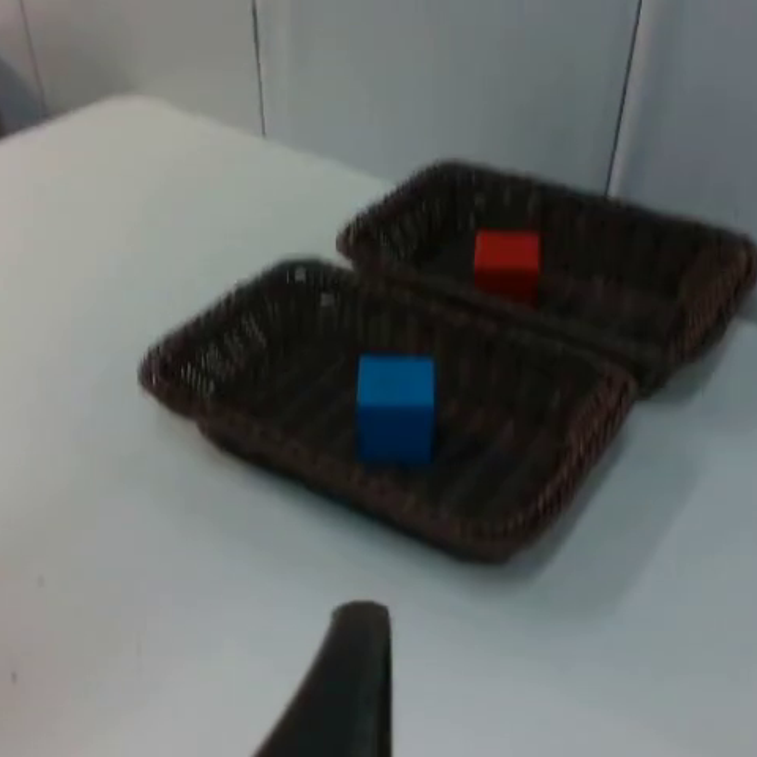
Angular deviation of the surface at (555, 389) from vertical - 20°
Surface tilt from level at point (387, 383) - 0°
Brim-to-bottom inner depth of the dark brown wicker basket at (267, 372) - 48mm
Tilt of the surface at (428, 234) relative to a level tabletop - 70°
